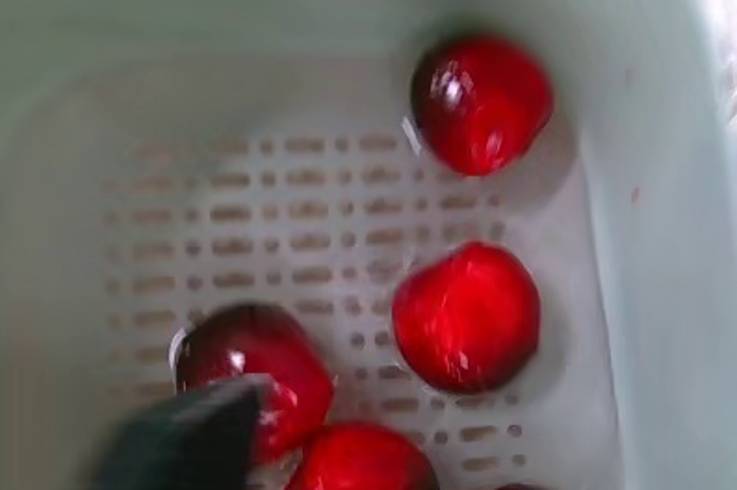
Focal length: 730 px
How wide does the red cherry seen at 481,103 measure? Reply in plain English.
0.031 metres wide.
